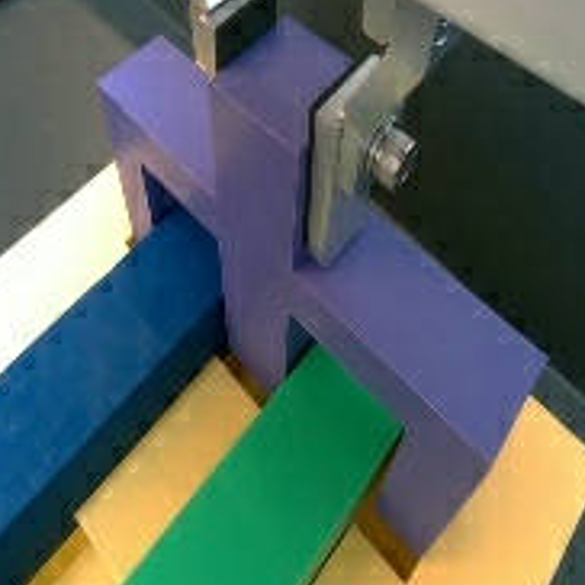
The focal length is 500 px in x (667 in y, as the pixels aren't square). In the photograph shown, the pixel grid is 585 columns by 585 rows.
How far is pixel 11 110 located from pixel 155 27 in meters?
0.117

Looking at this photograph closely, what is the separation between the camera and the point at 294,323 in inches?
6.67

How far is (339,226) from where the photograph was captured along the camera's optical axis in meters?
0.138

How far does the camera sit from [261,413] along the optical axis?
0.549 feet

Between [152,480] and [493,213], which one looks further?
[493,213]

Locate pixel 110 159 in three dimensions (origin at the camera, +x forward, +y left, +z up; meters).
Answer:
(0.320, 0.119, 0.066)

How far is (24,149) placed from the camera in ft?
1.048

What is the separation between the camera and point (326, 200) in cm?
12.8

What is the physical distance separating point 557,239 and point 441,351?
0.147 metres

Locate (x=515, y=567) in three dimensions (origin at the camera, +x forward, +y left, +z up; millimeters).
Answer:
(179, -78, -72)

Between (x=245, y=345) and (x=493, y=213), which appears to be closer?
(x=245, y=345)

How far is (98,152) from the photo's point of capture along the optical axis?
32.2 cm

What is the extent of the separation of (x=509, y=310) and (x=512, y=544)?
12.2 centimetres

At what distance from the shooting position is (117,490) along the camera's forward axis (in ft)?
0.586

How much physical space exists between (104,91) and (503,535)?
0.619 feet

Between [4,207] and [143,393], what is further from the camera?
[4,207]

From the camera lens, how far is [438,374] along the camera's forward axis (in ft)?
0.438

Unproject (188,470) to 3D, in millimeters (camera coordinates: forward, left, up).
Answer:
(184, 39, -50)

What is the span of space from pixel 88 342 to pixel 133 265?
2.8 cm

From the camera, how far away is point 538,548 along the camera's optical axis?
18.3 centimetres

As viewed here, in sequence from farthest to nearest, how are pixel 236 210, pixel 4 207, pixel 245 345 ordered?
pixel 4 207 → pixel 245 345 → pixel 236 210

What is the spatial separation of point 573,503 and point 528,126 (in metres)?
0.127

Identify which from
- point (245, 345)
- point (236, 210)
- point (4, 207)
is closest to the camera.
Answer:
point (236, 210)
